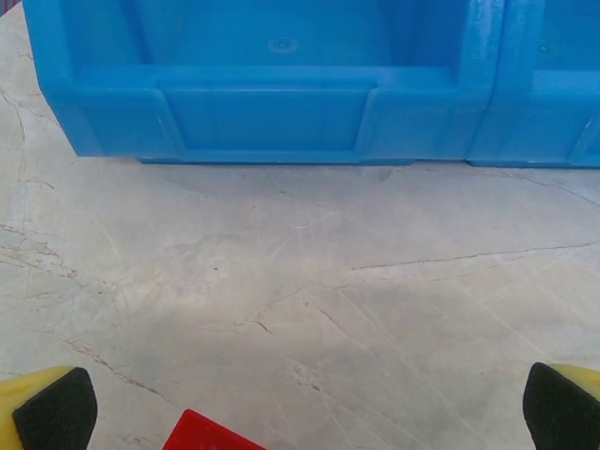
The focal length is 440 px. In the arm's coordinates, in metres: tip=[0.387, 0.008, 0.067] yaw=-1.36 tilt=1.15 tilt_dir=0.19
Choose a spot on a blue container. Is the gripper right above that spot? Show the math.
Blue container: pixel (175, 56)
Spot straight below the gripper: (302, 447)
Error right in the image ~ -0.071 m
Error up in the image ~ 0.198 m
Image right, in the arm's axes = (cos(yaw), sin(yaw)) = (cos(-1.36), sin(-1.36)) = (0.209, -0.978)
Image up, in the arm's axes = (-sin(yaw), cos(yaw)) = (0.978, 0.209)
Move = error right * image right + error up * image up = -0.071 * (0.209, -0.978) + 0.198 * (0.978, 0.209) = (0.179, 0.111) m
Target = tip + move = (0.387, 0.008) + (0.179, 0.111) = (0.566, 0.119) m
Distance to move = sqrt(0.179**2 + 0.111**2) = 0.211 m
Lined up (within 0.02 m)? 0.211 >= 0.02, so no
